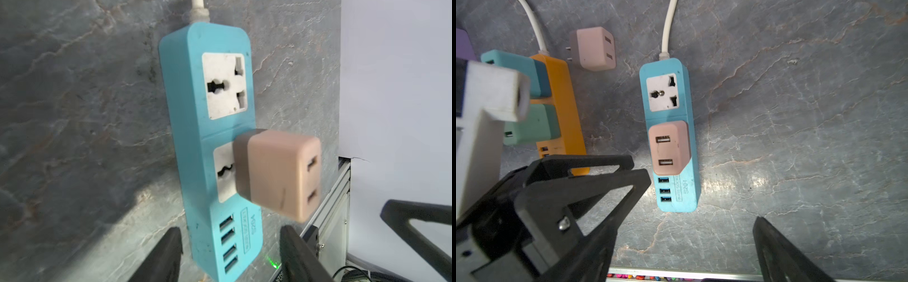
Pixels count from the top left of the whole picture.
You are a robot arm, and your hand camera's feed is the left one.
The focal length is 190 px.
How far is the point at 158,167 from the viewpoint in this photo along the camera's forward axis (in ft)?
0.398

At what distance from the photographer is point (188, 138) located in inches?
4.38

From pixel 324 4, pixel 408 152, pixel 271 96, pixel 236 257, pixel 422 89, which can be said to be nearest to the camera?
pixel 236 257

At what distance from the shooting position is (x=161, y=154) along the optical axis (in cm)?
12.1

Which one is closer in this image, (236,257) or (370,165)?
(236,257)

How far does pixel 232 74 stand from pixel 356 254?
657 mm

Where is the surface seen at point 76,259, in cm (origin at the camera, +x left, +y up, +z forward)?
(7.5, -5.5, 9.8)

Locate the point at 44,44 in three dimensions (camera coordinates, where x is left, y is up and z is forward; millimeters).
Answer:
(77, 38, 78)

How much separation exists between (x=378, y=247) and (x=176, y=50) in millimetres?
657

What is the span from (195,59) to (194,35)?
0.43 inches

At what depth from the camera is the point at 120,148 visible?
10.4 centimetres

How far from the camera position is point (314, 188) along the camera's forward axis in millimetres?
103

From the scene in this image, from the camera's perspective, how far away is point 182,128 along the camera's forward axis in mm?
113

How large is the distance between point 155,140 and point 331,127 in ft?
1.073

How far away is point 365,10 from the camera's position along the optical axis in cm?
33.0

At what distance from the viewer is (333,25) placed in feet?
0.980

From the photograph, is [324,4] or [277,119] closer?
[277,119]
